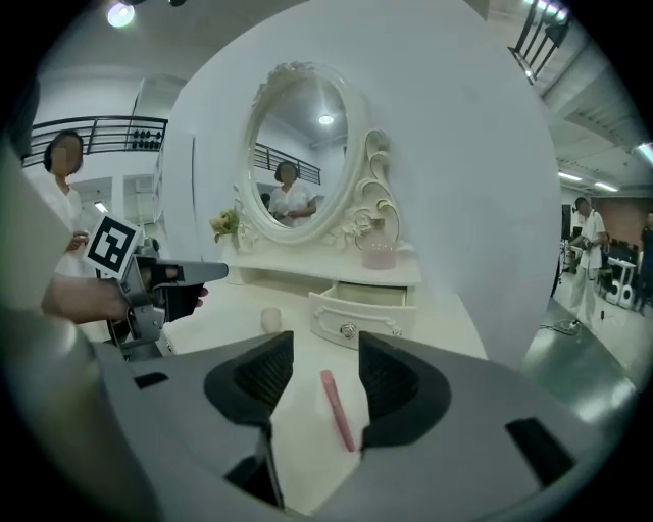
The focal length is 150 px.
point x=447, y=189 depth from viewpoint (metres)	0.291
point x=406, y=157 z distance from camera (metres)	0.316
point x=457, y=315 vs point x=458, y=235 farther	point x=458, y=235
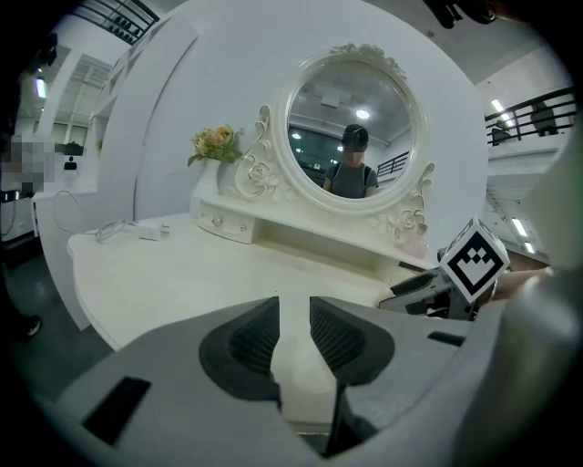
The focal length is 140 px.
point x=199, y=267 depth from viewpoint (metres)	0.196
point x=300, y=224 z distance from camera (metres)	0.311
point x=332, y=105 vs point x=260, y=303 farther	point x=332, y=105
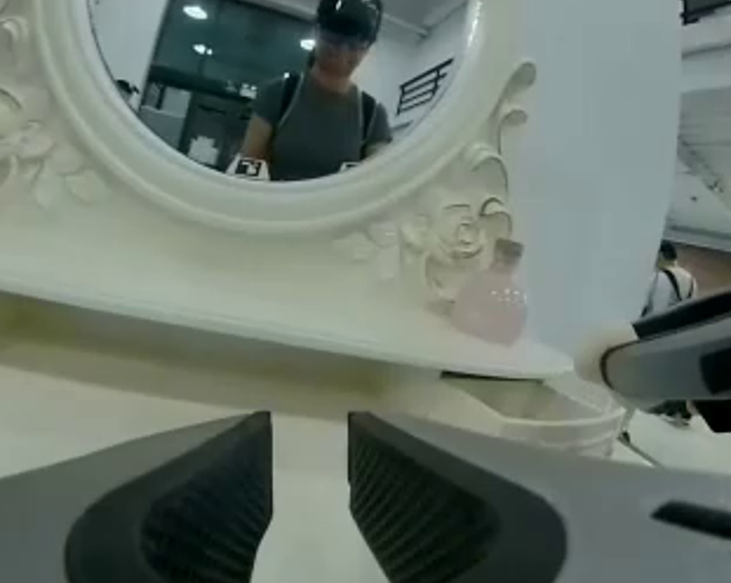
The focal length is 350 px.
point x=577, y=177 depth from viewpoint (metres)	0.504
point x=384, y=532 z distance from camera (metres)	0.087
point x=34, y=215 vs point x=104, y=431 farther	point x=34, y=215
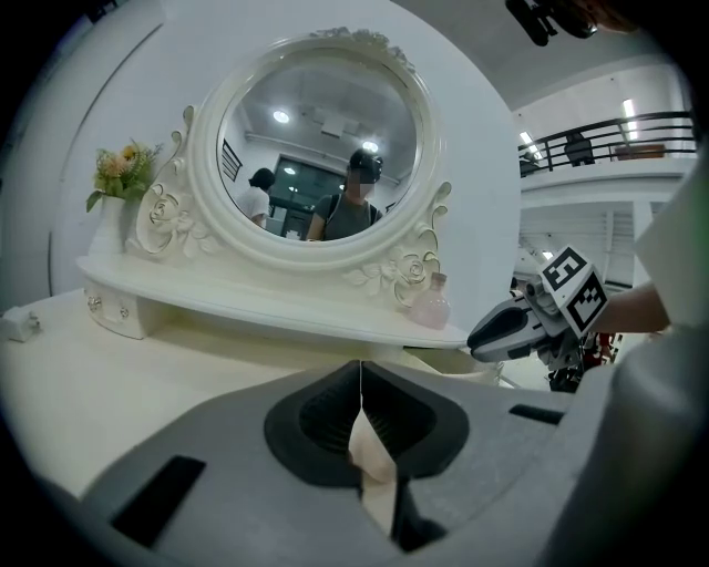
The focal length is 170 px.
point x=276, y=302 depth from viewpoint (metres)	0.228
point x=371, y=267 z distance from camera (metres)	0.323
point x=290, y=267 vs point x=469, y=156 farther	point x=469, y=156
